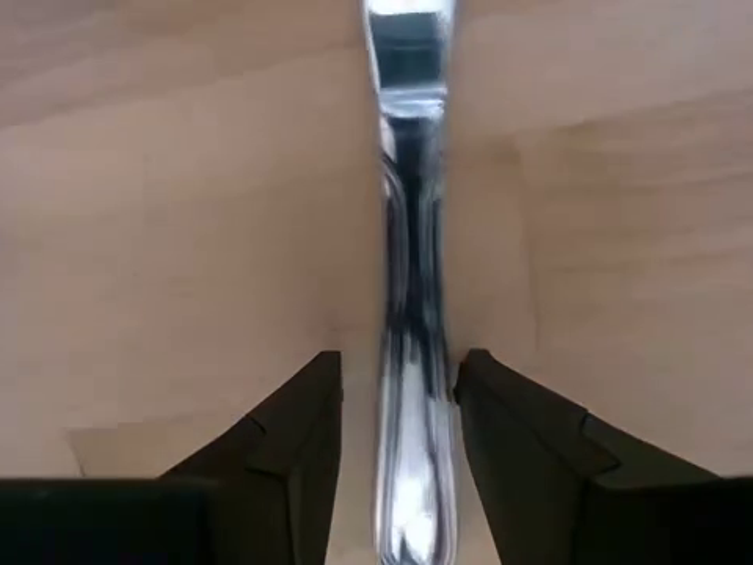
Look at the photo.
Does the ray from the fingers go within 10 mm of the knife @ (x=405, y=283)?
=> No
